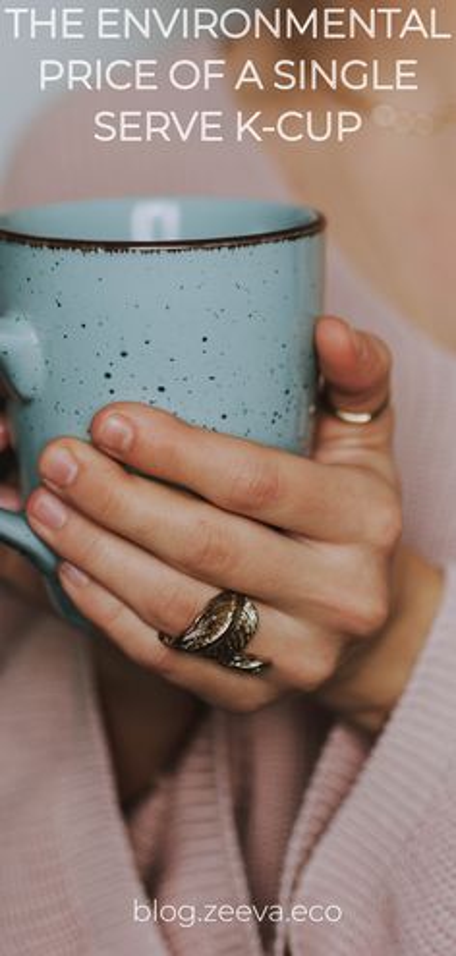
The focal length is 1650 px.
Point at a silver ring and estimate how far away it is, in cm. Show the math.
Location: (223, 634)
Endpoints: (159, 636), (256, 632)
Apparent size = sqrt((256 - 159)^2 + (636 - 632)^2) = 97 px
Physical size: about 2.4 cm
Depth = focal length * physical size / apparent size = 1650 * 2.4 / 97 = 40.8 cm
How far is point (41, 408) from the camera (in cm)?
39.3
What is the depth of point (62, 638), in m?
0.536
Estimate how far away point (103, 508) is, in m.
0.389
